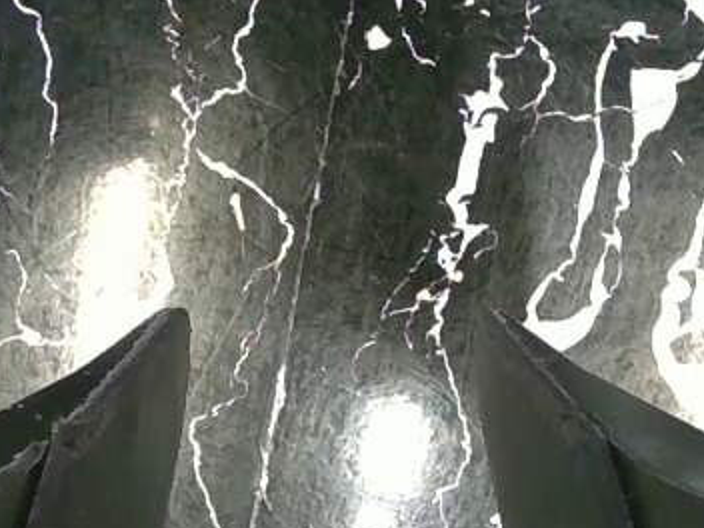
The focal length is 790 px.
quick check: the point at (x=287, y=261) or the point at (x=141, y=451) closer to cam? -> point at (x=141, y=451)
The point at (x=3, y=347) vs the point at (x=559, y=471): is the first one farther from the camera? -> Yes
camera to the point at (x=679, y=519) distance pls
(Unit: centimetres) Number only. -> 6
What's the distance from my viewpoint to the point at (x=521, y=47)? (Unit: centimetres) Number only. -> 22
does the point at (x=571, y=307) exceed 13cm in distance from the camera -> Yes
